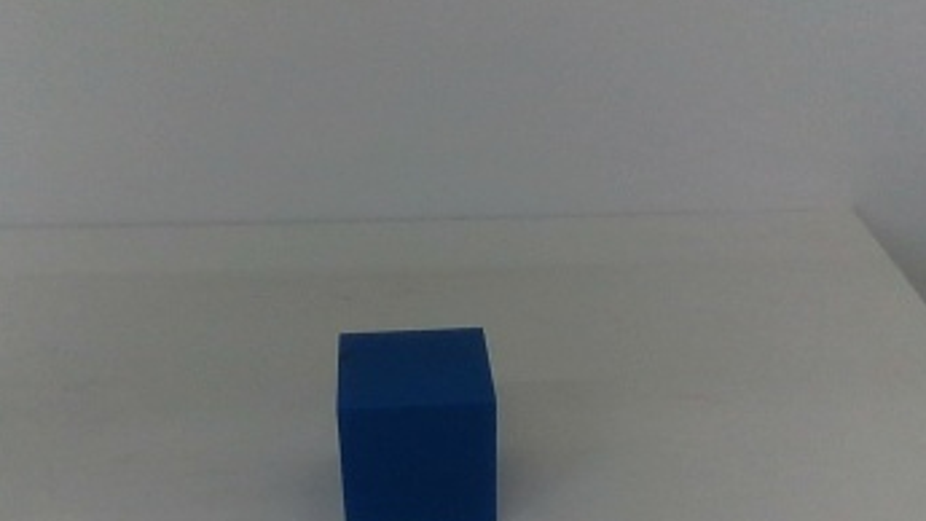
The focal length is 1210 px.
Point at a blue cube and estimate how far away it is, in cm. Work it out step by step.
Location: (417, 436)
Edge pixels: (340, 435), (495, 428)
Apparent span = √((495 - 340)² + (435 - 428)²) = 155 px
Actual span ≈ 4.9 cm
Depth = focal length × actual span / apparent span = 1210 × 4.9 / 155 = 38.3 cm
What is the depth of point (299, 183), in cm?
65.1
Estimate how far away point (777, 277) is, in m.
0.575
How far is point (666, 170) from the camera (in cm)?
64.5
